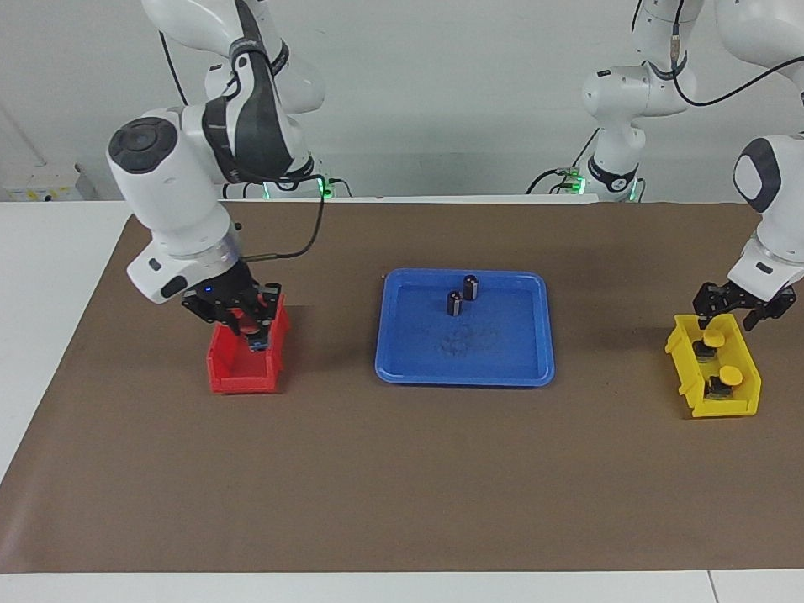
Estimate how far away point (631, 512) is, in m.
0.84
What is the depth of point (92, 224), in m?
1.18
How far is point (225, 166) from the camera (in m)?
0.60
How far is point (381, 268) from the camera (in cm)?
112.2
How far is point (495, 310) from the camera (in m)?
1.06
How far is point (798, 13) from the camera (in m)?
0.71
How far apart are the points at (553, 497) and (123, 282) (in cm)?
96.1
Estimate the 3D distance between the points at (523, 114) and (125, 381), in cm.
142.6
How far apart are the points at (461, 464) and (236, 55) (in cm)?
69.0
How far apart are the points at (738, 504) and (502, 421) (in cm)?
40.5
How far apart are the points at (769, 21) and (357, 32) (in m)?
1.16
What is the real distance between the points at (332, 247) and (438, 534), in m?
0.64
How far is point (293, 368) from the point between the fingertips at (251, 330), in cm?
18.9
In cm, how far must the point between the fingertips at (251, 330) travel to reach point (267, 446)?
21.9
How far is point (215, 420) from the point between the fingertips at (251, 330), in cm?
22.4
